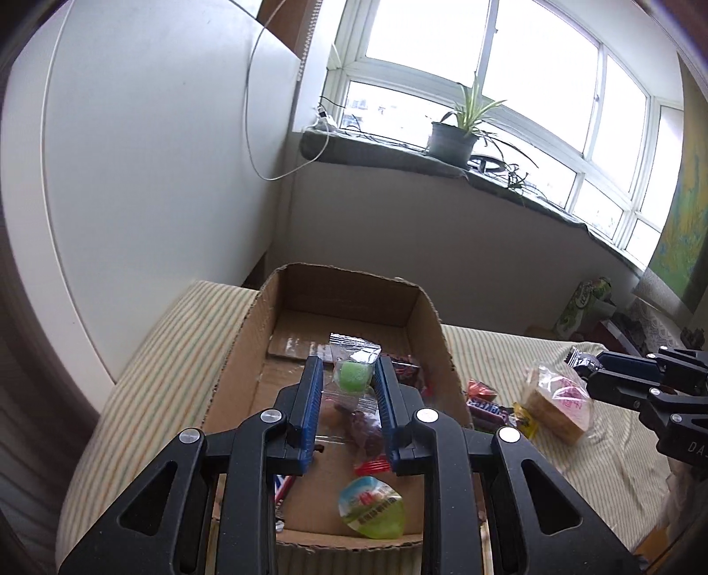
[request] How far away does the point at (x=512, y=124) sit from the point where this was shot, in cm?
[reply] Its depth is about 108.2 cm.
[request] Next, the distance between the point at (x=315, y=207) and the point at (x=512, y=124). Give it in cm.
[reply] Straight line: 127.4 cm.
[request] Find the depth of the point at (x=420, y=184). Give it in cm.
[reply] 63.9 cm from the camera.
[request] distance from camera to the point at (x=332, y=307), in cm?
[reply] It's roughly 31.8 cm from the lens.
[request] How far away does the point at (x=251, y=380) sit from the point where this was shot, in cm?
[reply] Depth: 21.0 cm.
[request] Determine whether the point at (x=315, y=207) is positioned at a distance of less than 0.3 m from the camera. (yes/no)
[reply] no
